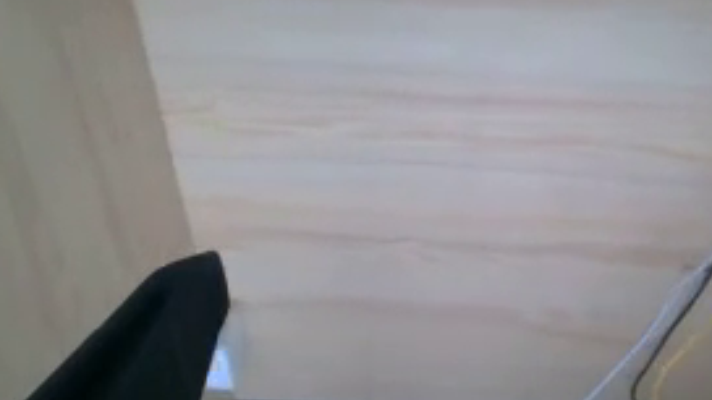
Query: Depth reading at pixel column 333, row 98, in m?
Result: 0.967
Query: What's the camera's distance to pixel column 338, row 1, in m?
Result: 0.902
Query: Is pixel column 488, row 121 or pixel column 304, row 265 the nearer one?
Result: pixel column 488, row 121
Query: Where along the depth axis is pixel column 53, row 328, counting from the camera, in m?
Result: 0.758
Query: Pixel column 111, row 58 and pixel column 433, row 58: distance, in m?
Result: 0.300
